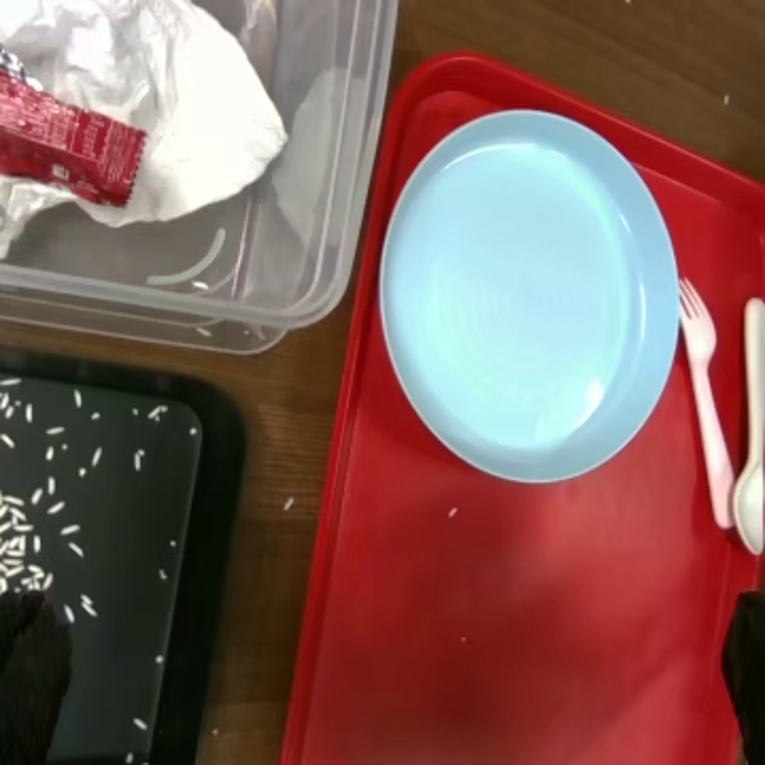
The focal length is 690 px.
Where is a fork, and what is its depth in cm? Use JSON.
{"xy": [700, 330], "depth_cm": 40.9}
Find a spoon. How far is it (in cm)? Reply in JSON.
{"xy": [746, 500], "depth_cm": 42.1}
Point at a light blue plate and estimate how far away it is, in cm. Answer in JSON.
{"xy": [530, 275], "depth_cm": 36.5}
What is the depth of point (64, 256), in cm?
26.7
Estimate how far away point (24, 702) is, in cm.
8.6
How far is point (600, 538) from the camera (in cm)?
38.8
